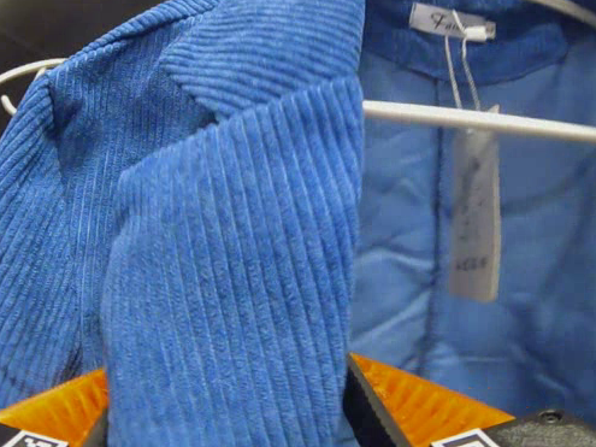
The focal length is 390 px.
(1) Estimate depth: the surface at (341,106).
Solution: 0.102 m
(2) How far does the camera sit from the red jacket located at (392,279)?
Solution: no red jacket visible
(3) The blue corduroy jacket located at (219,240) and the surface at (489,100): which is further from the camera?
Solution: the surface at (489,100)
